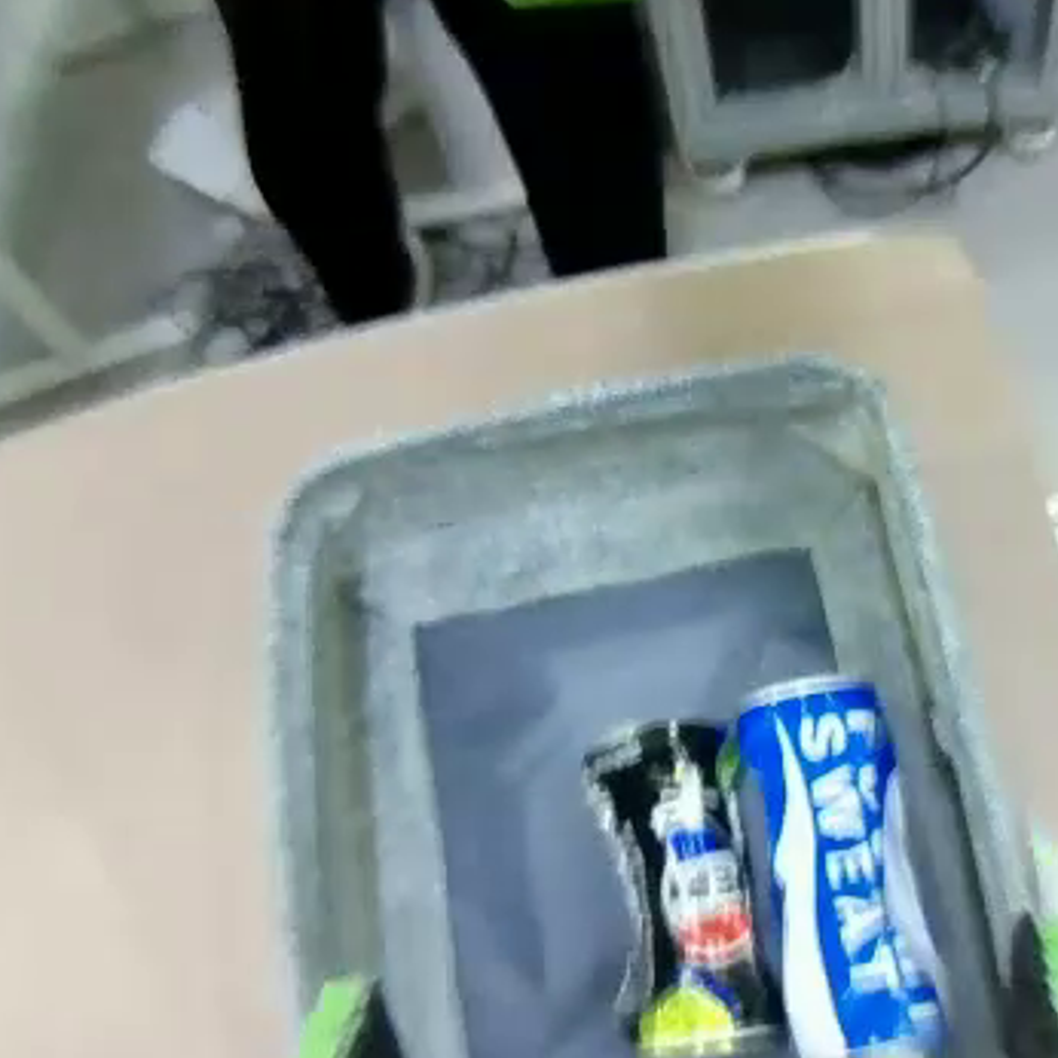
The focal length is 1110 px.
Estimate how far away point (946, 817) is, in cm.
37.9
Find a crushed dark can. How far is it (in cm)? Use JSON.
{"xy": [692, 998], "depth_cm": 33.5}
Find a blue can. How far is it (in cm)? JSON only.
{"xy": [814, 747], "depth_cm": 35.7}
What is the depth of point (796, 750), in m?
0.358
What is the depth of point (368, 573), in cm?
42.7
